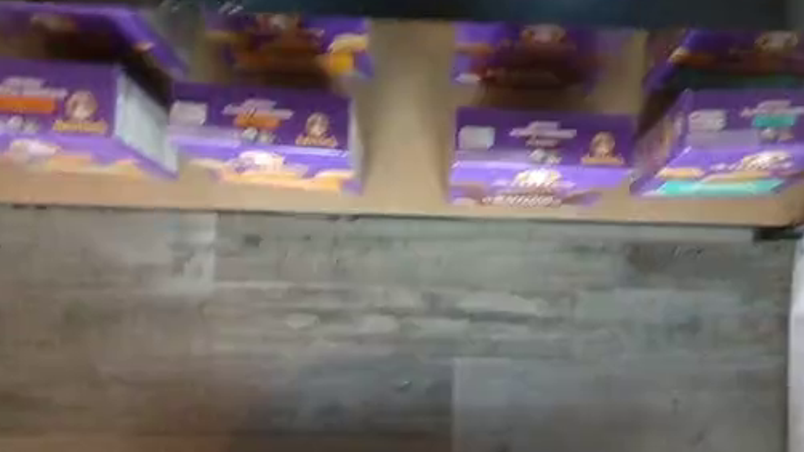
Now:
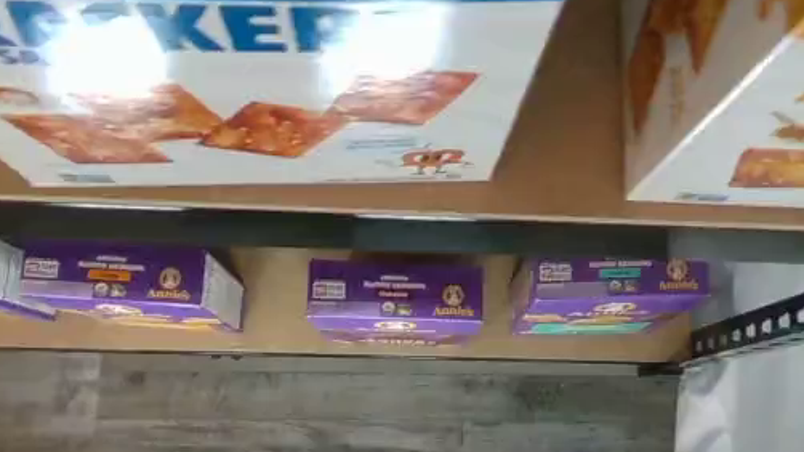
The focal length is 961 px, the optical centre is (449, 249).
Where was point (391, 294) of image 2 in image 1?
[539, 142]
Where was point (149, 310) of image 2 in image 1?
[291, 159]
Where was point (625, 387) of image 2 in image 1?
[740, 252]
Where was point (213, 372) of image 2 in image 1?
[326, 236]
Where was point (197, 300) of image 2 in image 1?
[344, 147]
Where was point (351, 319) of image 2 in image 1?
[495, 169]
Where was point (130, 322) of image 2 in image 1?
[257, 179]
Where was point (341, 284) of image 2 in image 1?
[489, 131]
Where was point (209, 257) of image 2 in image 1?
[352, 105]
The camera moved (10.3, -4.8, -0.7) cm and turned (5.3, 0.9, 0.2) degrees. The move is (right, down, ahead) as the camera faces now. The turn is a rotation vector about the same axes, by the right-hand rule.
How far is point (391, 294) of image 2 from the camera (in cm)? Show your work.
Same point in image 1: (539, 142)
Lens distortion: small
Corrected for the turn = (539, 142) rotated by (-5.3, -0.9, -0.2) degrees = (523, 231)
Parallax in x = 523 - 391 = 132 px
Pixels from centre = 523 - 449 = 74 px
Depth = (focal length * move right - pixels from centre * move ahead) / parallax = (961 * 10.3 - 74 * (-0.7)) / 132 = (9898.3 - (-51.8)) / 132 = 9950.1 / 132 = 75.4 cm
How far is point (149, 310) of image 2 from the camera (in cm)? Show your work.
Same point in image 1: (291, 159)
Lens distortion: small
Corrected for the turn = (291, 159) rotated by (-5.3, -0.9, -0.2) degrees = (276, 249)
Parallax in x = 276 - 149 = 127 px
Pixels from centre = 276 - 449 = -173 px
Depth = (focal length * move right - pixels from centre * move ahead) / parallax = (961 * 10.3 - (-173) * (-0.7)) / 127 = (9898.3 - 121.1) / 127 = 9777.2 / 127 = 77.0 cm
